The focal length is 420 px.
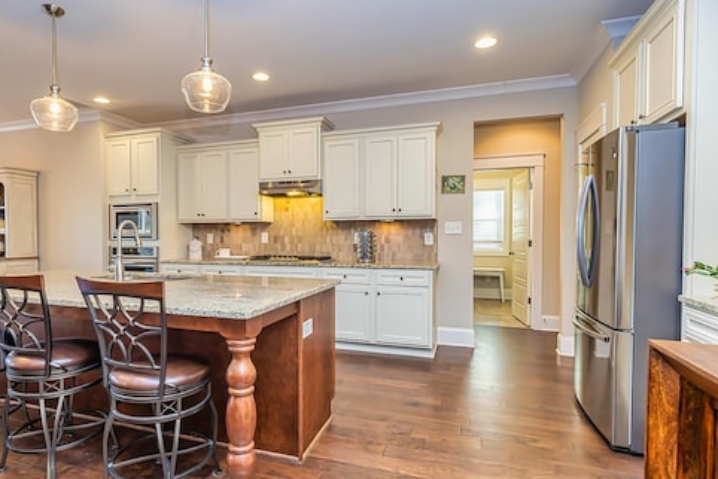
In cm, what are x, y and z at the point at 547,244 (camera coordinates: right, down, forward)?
(227, 7, 529)

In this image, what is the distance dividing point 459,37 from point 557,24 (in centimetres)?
67

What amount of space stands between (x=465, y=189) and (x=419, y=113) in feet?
3.12

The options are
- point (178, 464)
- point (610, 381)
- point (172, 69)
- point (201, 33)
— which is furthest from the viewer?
point (172, 69)

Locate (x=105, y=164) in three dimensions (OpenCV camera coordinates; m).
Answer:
(-3.06, -0.90, 4.80)

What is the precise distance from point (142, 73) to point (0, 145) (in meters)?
3.28

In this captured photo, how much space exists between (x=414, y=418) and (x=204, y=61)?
2.46m

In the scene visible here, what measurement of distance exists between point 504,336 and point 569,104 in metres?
2.51

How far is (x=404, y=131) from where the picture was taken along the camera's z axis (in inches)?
166

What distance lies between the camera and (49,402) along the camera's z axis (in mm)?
2498

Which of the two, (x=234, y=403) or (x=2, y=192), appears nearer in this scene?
(x=234, y=403)

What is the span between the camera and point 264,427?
2.16 m

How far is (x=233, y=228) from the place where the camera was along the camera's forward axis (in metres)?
5.13

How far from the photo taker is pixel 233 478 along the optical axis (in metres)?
1.63

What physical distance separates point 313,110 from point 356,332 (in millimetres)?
2547

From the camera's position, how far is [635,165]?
2291 millimetres

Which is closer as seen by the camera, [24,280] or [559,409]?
[24,280]

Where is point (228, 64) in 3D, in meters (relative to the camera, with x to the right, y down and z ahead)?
(-1.14, -1.52, 3.58)

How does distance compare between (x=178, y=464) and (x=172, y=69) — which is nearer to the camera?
(x=178, y=464)

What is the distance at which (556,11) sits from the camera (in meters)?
2.94

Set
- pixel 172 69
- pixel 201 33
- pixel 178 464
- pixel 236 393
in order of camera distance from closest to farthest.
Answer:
pixel 236 393
pixel 178 464
pixel 201 33
pixel 172 69

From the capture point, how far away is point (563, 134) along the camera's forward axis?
427 centimetres

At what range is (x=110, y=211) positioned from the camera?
482cm
